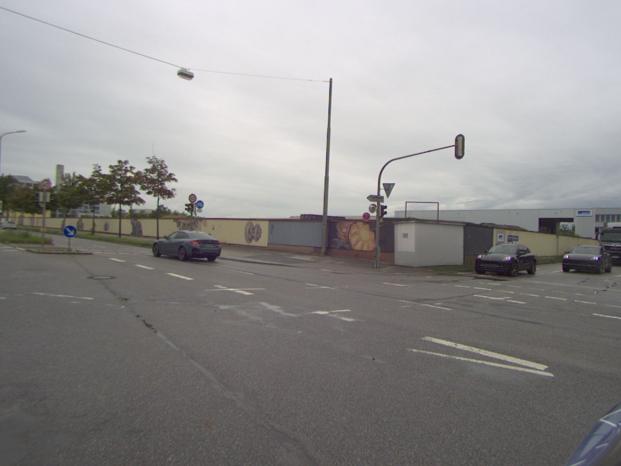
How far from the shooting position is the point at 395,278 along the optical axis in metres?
15.4

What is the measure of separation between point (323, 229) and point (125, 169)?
21.6 metres

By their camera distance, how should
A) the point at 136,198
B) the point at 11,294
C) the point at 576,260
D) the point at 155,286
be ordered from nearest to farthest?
the point at 11,294
the point at 155,286
the point at 576,260
the point at 136,198

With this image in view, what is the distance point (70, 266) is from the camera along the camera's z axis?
42.6 ft

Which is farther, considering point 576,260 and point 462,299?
point 576,260

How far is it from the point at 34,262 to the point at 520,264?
2176 cm

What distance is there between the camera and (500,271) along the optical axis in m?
21.8

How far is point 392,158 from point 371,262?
5876 millimetres

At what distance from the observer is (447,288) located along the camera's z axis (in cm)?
1254

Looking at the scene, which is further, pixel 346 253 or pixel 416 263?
pixel 346 253

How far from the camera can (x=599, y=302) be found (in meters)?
11.1

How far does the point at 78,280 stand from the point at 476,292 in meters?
11.2

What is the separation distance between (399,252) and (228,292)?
14.6 m

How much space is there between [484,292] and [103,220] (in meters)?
59.0

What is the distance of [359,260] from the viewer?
22.5 metres

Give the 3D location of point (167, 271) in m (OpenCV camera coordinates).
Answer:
(-4.82, 1.24, 12.98)

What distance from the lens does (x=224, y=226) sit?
34370 mm

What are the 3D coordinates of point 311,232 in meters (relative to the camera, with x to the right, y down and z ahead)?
(0.05, -0.06, 26.66)

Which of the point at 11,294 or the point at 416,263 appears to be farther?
the point at 416,263

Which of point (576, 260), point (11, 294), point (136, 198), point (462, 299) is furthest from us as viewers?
point (136, 198)

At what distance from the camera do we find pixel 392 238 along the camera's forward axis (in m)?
22.2

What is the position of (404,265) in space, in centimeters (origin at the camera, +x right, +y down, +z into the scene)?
(520, 174, 2142)

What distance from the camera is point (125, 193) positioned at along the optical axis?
3451 cm
